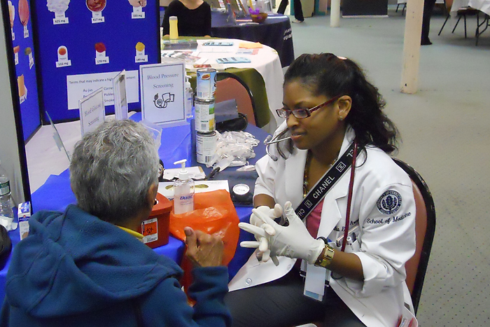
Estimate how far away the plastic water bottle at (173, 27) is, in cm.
443.4
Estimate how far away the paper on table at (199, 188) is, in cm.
165.7
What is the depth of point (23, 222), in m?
1.312
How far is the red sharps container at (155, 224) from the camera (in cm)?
135.2
